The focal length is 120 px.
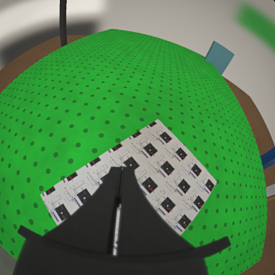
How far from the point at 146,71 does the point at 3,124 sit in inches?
20.19

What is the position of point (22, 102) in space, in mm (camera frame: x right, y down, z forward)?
(-340, -105, 231)

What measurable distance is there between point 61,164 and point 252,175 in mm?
540

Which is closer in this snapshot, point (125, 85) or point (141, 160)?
point (141, 160)

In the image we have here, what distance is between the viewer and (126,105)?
0.291 m

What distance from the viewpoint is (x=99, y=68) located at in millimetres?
368

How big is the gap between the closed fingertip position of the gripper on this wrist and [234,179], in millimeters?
326

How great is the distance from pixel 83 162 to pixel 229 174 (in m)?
0.347

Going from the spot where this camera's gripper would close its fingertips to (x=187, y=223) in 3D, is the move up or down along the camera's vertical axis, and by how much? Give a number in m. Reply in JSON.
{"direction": "down", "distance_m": 0.132}

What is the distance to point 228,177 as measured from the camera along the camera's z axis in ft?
0.787

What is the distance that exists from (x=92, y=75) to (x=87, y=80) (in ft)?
0.121

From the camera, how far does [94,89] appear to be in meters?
0.301

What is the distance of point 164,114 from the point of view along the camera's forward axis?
0.300 metres

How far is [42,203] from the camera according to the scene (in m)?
0.138

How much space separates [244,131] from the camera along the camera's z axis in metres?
0.371

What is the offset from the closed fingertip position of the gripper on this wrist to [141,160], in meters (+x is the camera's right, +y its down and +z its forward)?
(0.019, 0.016, 0.134)

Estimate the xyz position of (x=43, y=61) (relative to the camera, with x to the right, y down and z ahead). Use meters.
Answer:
(-0.438, -0.356, 0.364)

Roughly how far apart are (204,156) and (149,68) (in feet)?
1.266

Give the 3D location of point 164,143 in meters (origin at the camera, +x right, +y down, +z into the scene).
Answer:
(0.057, 0.013, 0.253)

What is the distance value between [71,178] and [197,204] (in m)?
0.242

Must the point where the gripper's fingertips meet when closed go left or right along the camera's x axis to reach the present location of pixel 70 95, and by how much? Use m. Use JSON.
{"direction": "left", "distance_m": 0.168}

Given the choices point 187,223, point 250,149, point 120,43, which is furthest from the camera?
point 120,43

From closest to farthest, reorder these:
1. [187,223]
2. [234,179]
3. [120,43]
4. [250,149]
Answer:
[187,223], [234,179], [250,149], [120,43]

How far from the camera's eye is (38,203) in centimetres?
13.6

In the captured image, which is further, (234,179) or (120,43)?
(120,43)

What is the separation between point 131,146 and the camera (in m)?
0.233

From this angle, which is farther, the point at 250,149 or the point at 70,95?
the point at 250,149
